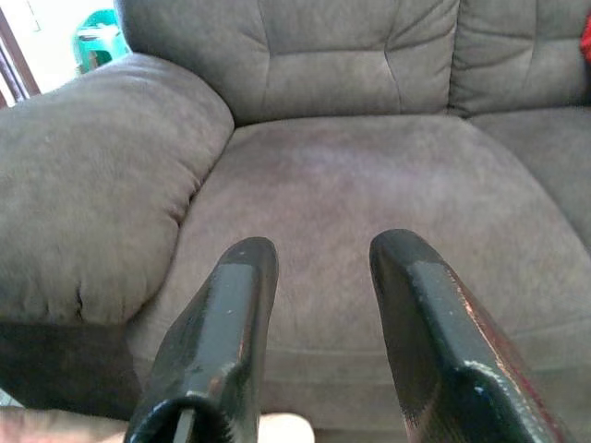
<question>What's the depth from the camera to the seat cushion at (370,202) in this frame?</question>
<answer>~0.445 m</answer>
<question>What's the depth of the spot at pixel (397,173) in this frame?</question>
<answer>~0.491 m</answer>
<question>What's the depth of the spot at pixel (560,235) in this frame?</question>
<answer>~0.421 m</answer>
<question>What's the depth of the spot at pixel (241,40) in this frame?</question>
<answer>~0.691 m</answer>
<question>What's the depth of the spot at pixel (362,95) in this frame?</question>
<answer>~0.722 m</answer>
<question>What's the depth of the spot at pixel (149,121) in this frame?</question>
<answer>~0.491 m</answer>
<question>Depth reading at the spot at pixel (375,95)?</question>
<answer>~0.724 m</answer>
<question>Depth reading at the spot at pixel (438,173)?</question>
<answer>~0.490 m</answer>
